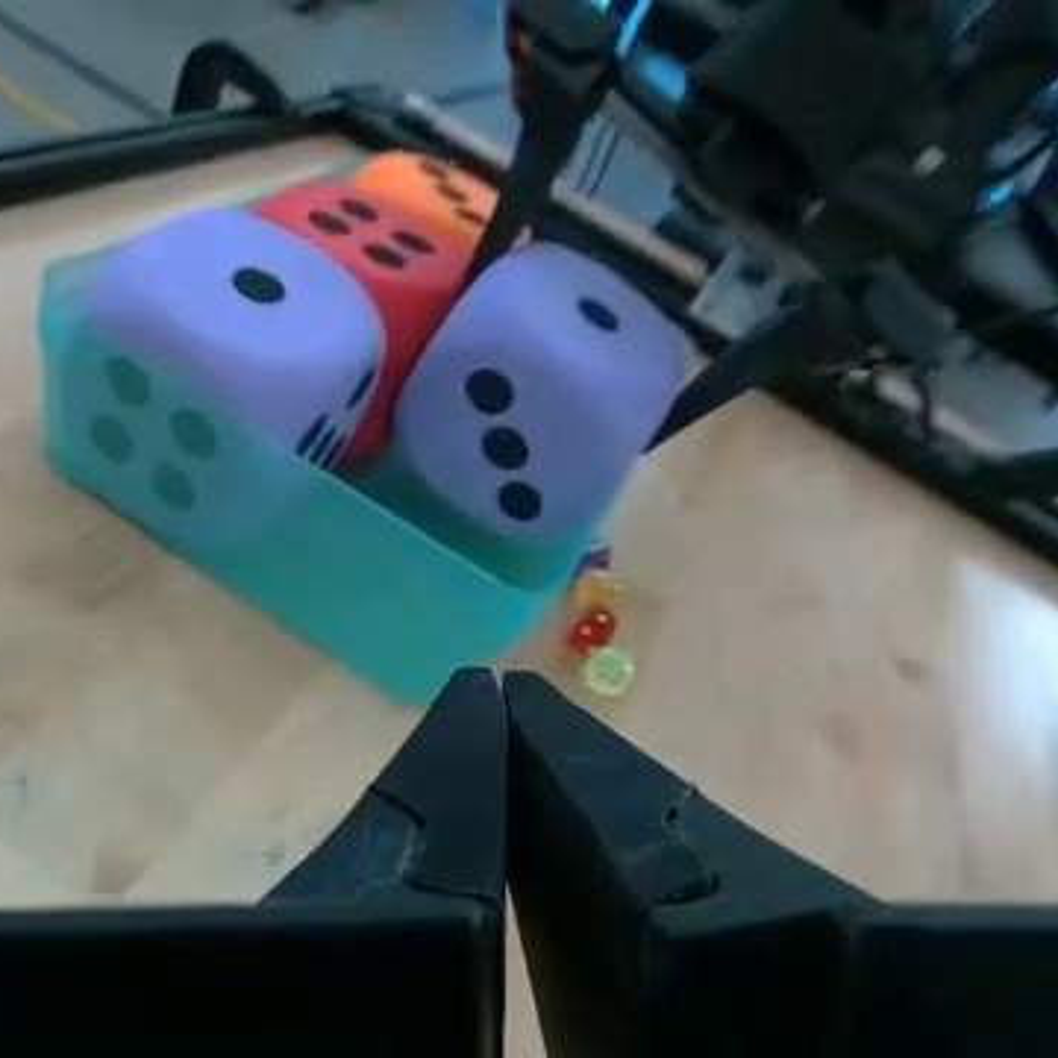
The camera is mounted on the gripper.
For this image, determine the depth of the purple die located at [536, 398]. [mm] Format: JSON
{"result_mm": 302}
Not the length, the width: how wide is the purple die located at [536, 398] (mm)? Format: JSON
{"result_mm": 75}
How far is the translucent green tray from where the picture was taken (mm)? Format: JSON
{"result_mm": 277}
distance from camera to the red die located at [386, 245] (mm)? Format: JSON
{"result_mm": 347}
